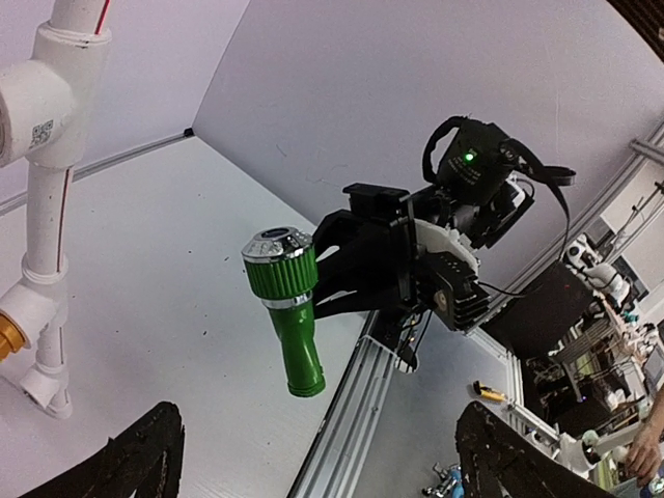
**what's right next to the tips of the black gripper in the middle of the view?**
A green object with a silver top is at the gripper's fingertips.

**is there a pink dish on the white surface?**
No, there's no pink dish on the white surface.

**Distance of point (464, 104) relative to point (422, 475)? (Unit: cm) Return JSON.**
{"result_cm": 81.5}

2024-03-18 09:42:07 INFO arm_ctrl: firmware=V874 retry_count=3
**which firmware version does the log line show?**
V874

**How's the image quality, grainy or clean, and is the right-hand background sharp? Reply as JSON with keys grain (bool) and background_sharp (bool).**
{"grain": true, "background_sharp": false}

